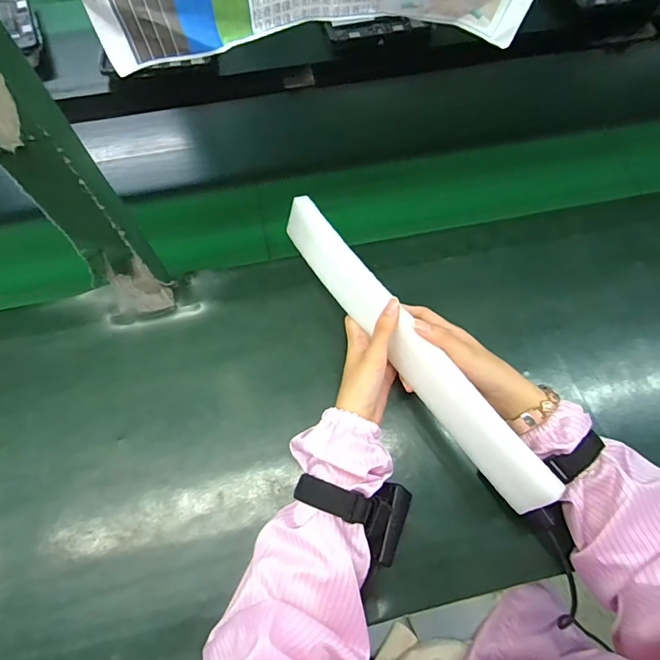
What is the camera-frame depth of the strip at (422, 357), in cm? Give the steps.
Edge pixels: (289, 212), (549, 505)
True size across the line of sight ≈ 38.4 cm
Size in pixels = √((549 − 289)² + (505 − 212)²) = 392 px
Focal length ≈ 440 px
Distance = focal length × true size ÷ size in pixels = 440 × 38.4 ÷ 392 = 43.1 cm
